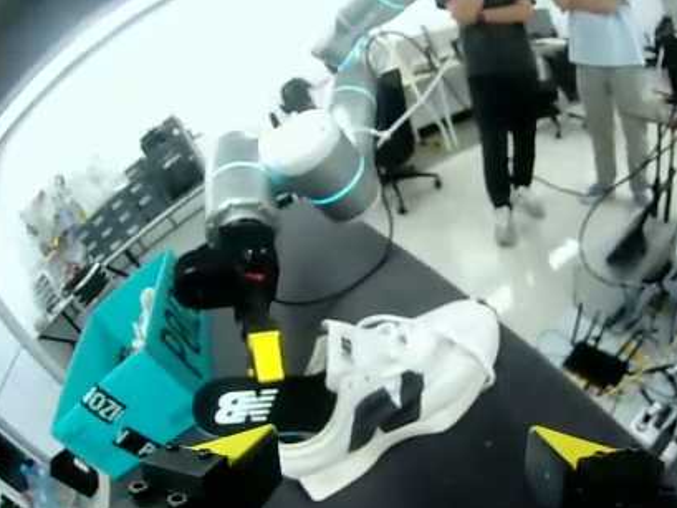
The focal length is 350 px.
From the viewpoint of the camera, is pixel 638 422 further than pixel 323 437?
Yes

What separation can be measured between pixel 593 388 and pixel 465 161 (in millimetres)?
2253

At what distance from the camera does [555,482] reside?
0.065 m

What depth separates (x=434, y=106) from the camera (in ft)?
10.597

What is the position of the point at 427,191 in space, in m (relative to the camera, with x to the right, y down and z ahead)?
(0.638, -0.469, 2.474)

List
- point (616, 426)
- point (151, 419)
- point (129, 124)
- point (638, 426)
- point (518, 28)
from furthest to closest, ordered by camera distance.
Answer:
point (129, 124) → point (518, 28) → point (638, 426) → point (151, 419) → point (616, 426)

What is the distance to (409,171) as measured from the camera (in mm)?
2523

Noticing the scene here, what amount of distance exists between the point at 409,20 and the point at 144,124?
8.845ft

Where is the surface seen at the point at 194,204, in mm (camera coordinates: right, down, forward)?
(-1389, -497, 3141)

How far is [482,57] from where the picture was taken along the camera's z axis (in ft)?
4.102

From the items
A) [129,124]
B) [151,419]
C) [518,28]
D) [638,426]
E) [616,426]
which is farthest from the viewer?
[129,124]

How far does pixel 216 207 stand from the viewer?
0.388 meters

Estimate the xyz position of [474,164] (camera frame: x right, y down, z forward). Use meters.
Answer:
(1.042, -0.734, 2.565)

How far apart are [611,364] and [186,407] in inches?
43.57

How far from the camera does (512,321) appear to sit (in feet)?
3.987

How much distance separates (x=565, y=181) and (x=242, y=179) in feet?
7.156

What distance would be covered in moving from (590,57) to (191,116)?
9.659ft

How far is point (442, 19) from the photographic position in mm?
3046

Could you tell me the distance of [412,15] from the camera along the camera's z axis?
2.968 m

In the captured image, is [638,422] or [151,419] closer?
[151,419]

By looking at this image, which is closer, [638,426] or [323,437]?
[323,437]

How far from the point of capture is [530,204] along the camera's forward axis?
1.722 meters

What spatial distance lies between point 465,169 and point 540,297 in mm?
1546
